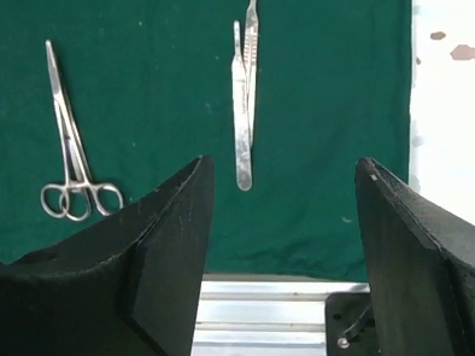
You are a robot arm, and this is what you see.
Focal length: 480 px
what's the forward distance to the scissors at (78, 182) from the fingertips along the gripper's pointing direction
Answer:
11 cm
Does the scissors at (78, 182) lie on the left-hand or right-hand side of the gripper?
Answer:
Left
